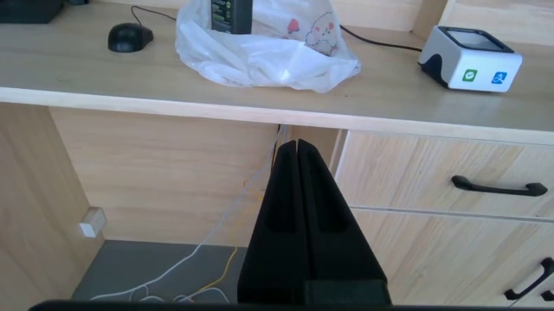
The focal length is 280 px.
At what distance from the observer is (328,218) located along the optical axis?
81mm

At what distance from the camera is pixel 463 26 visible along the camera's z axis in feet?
2.346

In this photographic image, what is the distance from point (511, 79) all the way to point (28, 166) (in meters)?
1.114

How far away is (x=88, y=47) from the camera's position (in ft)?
1.455

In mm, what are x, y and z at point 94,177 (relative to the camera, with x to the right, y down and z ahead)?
(-643, 48, 1022)

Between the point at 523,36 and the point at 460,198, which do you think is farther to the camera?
the point at 523,36

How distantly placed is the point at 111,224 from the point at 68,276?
23.6cm

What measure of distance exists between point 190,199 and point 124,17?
0.664m

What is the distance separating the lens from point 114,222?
46.93 inches

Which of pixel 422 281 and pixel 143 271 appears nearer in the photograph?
pixel 422 281

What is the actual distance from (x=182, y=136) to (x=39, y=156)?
0.406 m

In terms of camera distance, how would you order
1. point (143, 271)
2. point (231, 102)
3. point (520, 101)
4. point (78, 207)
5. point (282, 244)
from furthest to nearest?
point (143, 271) > point (78, 207) > point (520, 101) > point (231, 102) > point (282, 244)

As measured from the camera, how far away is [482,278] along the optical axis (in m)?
0.528

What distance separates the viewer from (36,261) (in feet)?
2.840

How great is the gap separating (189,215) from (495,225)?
0.996 metres

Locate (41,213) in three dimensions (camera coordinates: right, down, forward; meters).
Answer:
(-0.704, 0.150, 0.862)

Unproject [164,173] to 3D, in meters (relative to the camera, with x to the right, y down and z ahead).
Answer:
(-0.382, 0.032, 1.002)

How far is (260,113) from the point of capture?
1.053ft

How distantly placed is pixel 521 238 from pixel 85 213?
1271 millimetres

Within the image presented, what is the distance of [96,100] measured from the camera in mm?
321

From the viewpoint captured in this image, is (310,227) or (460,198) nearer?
(310,227)

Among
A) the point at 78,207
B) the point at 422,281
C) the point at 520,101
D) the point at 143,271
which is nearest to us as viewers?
the point at 520,101

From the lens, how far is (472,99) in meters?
0.395
